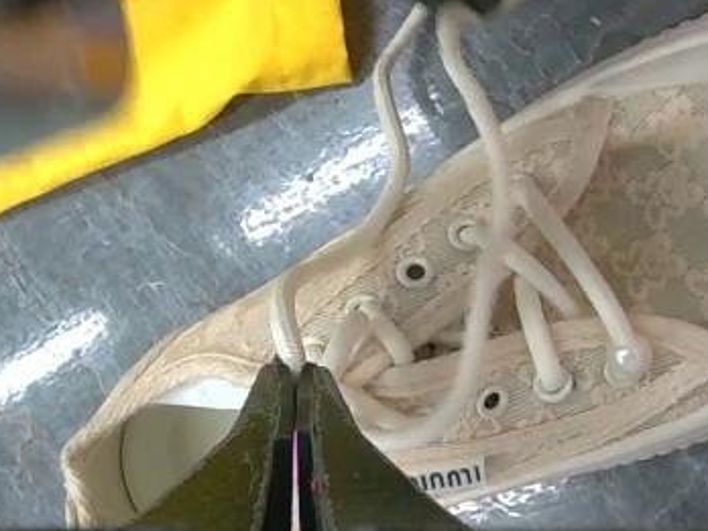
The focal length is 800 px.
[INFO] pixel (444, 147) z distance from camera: 25 cm
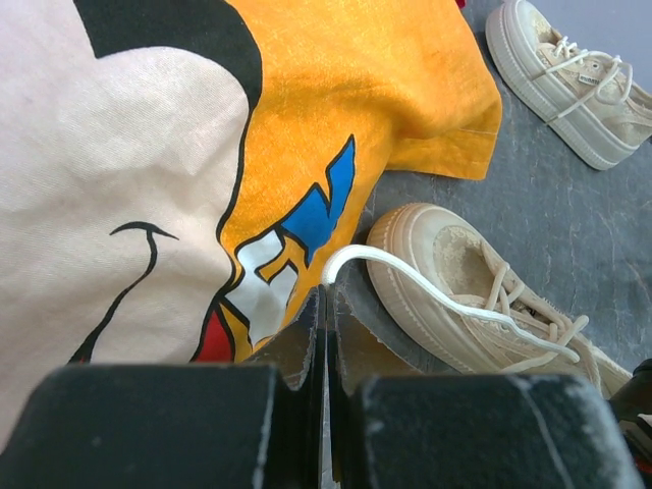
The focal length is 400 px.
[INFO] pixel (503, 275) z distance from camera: 29 cm
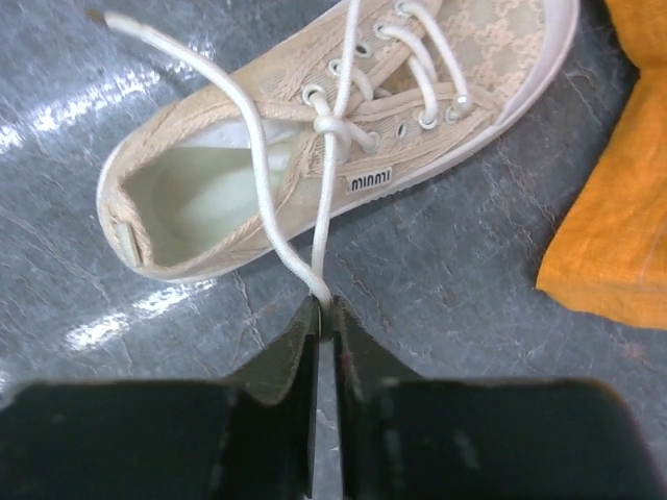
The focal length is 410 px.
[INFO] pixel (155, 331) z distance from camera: 23 cm
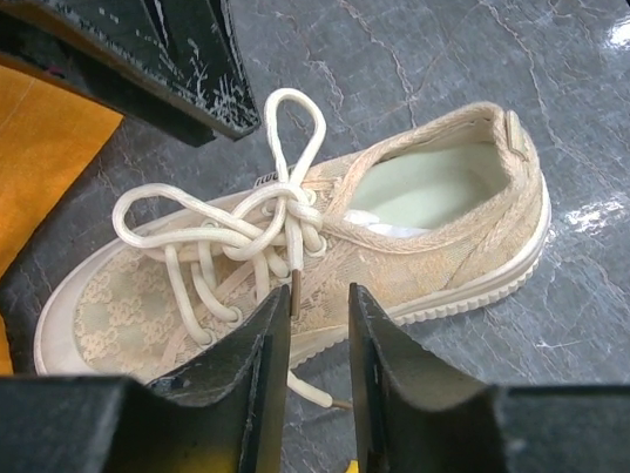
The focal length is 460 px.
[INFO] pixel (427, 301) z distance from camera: 19 cm
